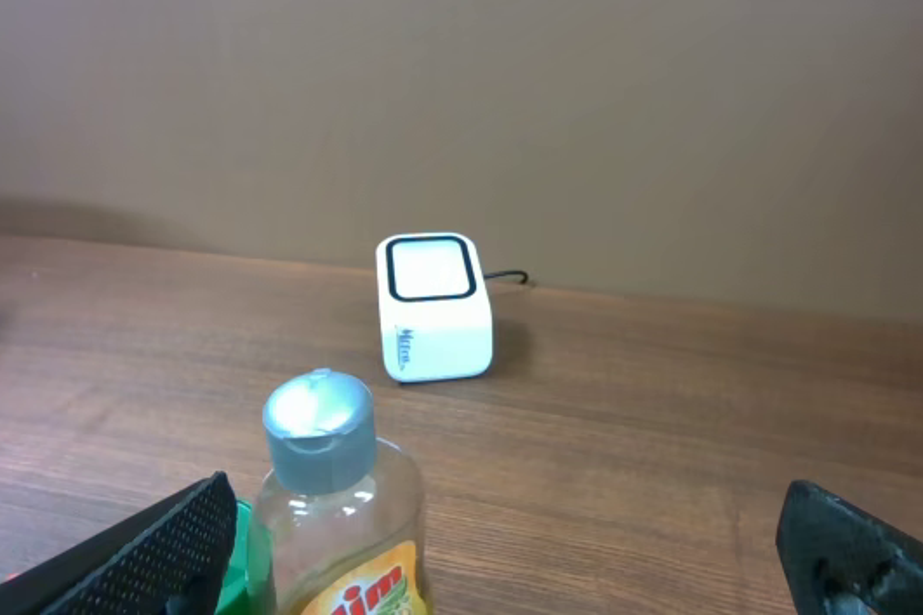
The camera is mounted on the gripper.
Query: If the white barcode scanner at 433,299 gets picked up only if it is not farther from the camera than the bottle at 336,520, does the white barcode scanner at 433,299 get picked up?
A. yes B. no
Result: B. no
Query: To focus on the bottle at 336,520 instead of the white barcode scanner at 433,299, should a photographer set the lens farther or nearer?
A. farther B. nearer
Result: B. nearer
